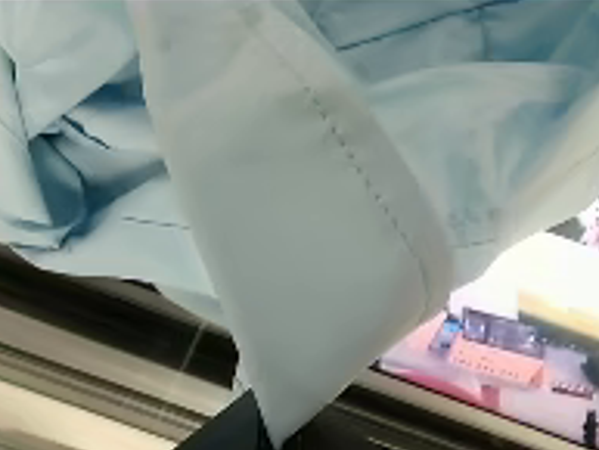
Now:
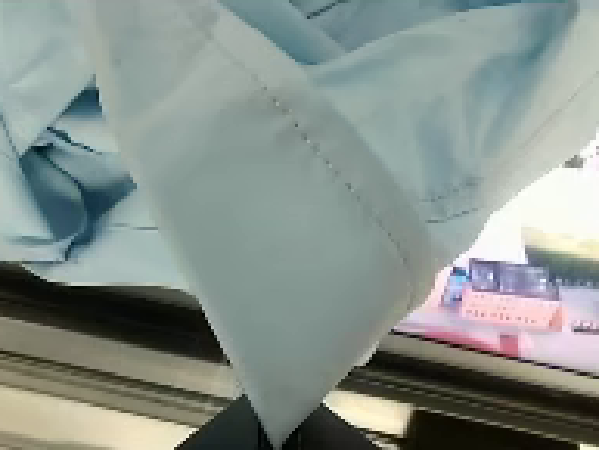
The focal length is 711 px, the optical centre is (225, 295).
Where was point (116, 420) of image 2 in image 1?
[69, 415]
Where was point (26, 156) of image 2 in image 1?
[35, 141]
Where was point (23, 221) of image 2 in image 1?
[24, 205]
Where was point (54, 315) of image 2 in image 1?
[27, 302]
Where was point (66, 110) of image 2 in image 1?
[84, 100]
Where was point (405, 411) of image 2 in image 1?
hidden
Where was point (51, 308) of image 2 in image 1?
[25, 295]
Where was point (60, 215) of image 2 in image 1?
[60, 204]
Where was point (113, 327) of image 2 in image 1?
[85, 322]
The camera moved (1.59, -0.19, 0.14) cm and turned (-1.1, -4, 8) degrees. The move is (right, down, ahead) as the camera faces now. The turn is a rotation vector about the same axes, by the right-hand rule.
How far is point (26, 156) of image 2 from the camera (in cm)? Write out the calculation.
In image 1: (35, 141)
Lens distortion: small
With the camera's turn undone = (35, 141) rotated by (1.1, 4, -8) degrees = (66, 154)
Disparity in x = 66 - 26 = 40 px
Pixels from centre = 66 - 225 = -159 px
Depth = (focal length * move right - pixels from centre * move ahead) / disparity = (711 * 1.59 - (-159) * 0.14) / 40 = (1130.49 - (-22.26)) / 40 = 1152.75 / 40 = 28.8 cm
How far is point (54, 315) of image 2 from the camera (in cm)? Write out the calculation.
In image 1: (27, 302)
Lens distortion: small
With the camera's turn undone = (27, 302) rotated by (1.1, 4, -8) degrees = (81, 312)
Disparity in x = 81 - 54 = 27 px
Pixels from centre = 81 - 225 = -144 px
Depth = (focal length * move right - pixels from centre * move ahead) / disparity = (711 * 1.59 - (-144) * 0.14) / 27 = (1130.49 - (-20.16)) / 27 = 1150.65 / 27 = 42.6 cm
